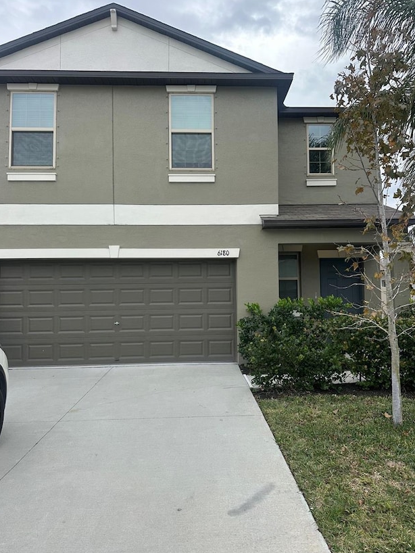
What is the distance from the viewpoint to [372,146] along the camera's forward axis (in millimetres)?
4733

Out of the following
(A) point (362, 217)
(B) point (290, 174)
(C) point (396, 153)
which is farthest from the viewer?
(B) point (290, 174)

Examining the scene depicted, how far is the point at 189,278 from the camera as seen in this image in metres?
8.14

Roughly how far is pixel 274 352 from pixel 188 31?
24.5 ft

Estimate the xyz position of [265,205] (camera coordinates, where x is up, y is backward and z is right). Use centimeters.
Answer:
(157, -797, 129)

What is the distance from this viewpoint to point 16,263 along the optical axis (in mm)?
8004

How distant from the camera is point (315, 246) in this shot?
9137 mm

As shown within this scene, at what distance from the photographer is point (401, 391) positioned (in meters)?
5.97

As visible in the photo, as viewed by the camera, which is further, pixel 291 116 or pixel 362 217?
pixel 291 116

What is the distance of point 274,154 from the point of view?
806 centimetres

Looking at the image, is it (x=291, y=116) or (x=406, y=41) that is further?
(x=291, y=116)

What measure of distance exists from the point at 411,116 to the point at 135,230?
5711 mm

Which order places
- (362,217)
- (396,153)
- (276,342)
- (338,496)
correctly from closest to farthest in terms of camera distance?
(338,496) < (396,153) < (276,342) < (362,217)

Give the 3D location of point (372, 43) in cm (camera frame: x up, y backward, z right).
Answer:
(308, -474, 217)

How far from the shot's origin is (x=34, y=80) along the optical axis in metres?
7.78

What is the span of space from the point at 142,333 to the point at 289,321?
11.2ft

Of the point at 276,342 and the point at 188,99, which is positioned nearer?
the point at 276,342

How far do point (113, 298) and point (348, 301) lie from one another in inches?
226

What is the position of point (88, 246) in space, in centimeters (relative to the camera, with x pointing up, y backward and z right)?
(66, -782, -259)

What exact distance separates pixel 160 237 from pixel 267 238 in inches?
93.0

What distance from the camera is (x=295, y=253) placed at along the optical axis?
9.29m

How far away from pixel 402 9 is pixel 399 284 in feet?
16.3

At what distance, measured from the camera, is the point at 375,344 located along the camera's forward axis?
233 inches
